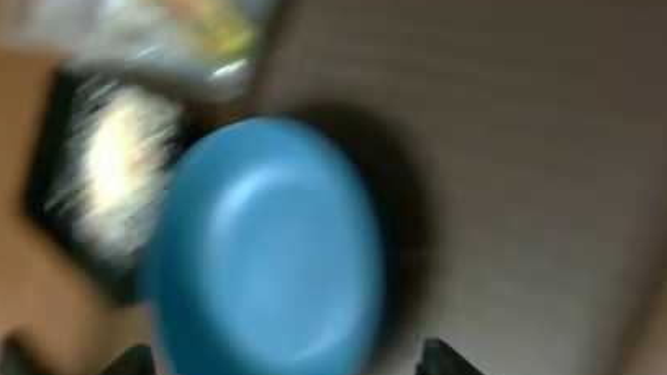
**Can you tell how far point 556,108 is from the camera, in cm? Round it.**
29

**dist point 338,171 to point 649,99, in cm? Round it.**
17

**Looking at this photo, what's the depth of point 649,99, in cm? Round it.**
27

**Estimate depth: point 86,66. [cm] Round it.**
59

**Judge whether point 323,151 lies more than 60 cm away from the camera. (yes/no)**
no

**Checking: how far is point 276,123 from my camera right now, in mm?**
345

